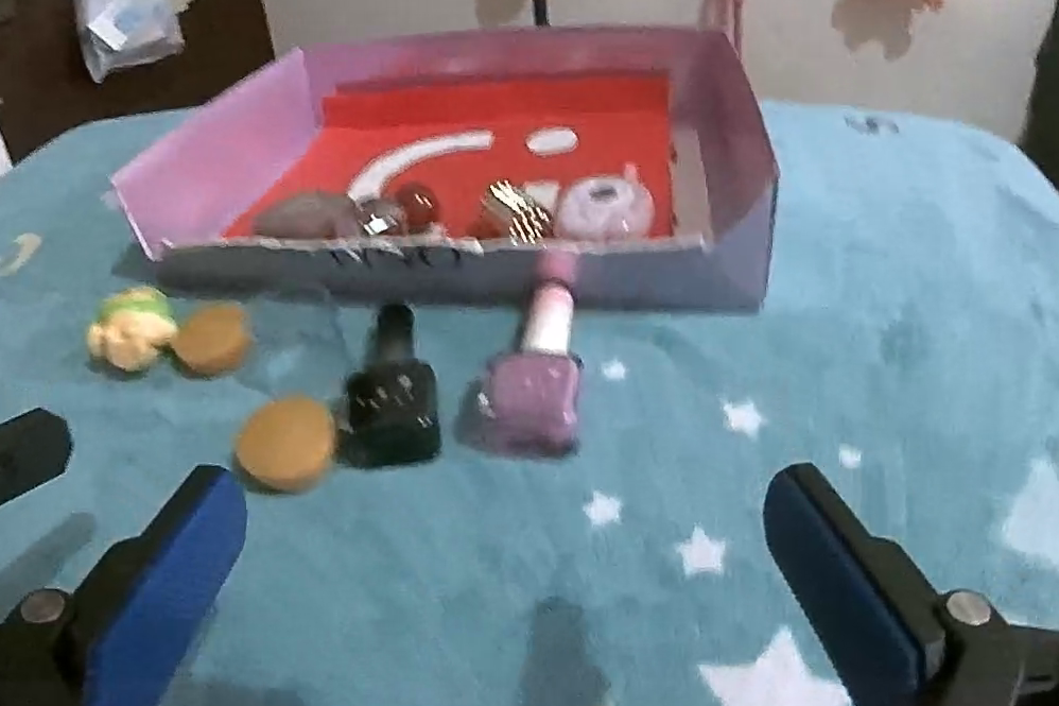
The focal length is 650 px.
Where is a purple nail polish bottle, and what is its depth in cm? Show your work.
Location: (527, 400)
Opposite edges: (489, 366), (581, 370)
Apparent size = √((581 - 489)² + (370 - 366)²) = 92 px
True size ≈ 3.3 cm
Depth = focal length · true size / apparent size = 650 · 3.3 / 92 = 23.3 cm
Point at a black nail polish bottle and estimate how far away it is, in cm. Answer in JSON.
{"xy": [392, 419], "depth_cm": 21.2}
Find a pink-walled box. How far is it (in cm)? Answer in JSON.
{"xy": [185, 194], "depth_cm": 34.7}
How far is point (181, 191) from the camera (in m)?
0.344
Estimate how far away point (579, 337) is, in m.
0.265
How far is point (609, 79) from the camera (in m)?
0.423
